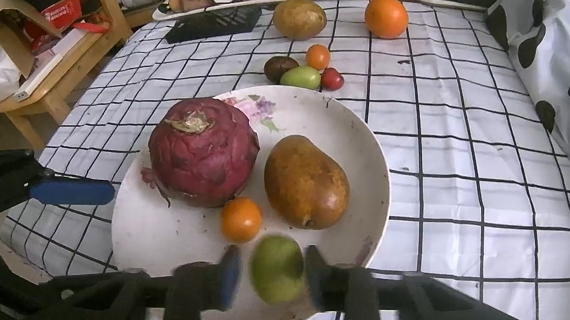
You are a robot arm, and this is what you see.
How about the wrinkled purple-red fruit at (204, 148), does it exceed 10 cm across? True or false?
false
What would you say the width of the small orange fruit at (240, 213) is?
about 2.6 cm
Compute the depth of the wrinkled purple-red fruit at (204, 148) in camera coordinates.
about 18.6 cm
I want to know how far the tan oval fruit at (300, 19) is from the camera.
about 32.1 cm
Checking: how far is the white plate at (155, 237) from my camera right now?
about 22.4 cm
